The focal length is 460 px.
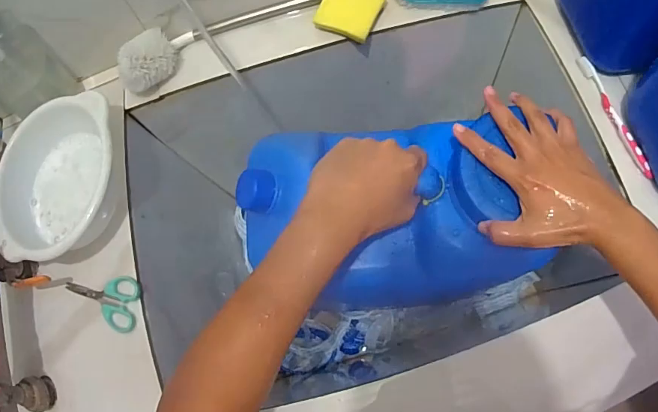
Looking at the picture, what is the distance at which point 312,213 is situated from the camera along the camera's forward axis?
366 millimetres

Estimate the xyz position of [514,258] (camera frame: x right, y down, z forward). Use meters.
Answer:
(0.178, 0.054, 0.421)

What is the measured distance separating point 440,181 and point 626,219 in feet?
0.56

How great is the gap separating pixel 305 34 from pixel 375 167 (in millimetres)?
310

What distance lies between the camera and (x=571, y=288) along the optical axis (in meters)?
0.80

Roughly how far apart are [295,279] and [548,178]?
220mm

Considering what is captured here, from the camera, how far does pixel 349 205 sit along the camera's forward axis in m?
0.36

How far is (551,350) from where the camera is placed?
1.417 ft

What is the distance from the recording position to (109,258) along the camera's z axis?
1.765ft

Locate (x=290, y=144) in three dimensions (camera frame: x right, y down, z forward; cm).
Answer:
(-3.7, -5.8, 44.5)

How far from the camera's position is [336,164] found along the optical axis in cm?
37.5

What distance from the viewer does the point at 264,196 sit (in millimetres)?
411

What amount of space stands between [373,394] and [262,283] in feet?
0.64

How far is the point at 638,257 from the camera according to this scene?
30.9cm

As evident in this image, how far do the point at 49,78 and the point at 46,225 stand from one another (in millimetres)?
200

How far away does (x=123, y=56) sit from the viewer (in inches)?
21.33

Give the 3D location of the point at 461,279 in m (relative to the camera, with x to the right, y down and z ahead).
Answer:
(0.127, 0.074, 0.436)
